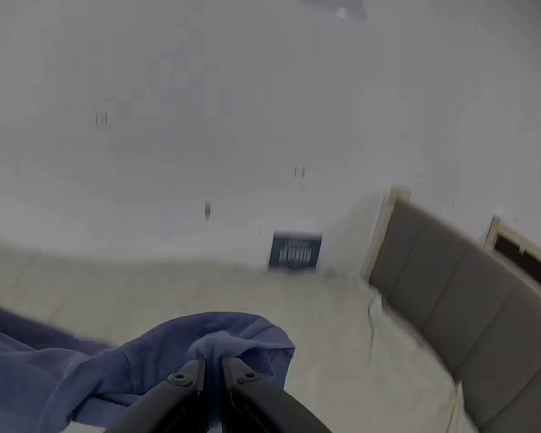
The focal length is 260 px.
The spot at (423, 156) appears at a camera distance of 33.0 in.
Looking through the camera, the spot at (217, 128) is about 27.1 in away.
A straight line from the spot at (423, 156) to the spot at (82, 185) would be 44.7 in long.
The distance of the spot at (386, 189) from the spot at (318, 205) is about 10.1 in.
